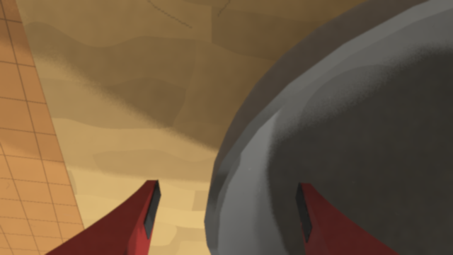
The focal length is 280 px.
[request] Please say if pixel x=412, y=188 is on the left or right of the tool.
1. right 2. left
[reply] 1
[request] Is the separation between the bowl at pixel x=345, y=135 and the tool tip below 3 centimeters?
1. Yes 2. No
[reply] 2
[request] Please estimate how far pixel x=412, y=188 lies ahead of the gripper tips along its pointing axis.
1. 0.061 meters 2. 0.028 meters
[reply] 2
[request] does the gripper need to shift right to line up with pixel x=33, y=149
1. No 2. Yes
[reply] 1
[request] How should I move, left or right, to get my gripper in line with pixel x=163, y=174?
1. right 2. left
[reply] 2
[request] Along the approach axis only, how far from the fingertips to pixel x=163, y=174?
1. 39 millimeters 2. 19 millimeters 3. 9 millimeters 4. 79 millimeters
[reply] 1
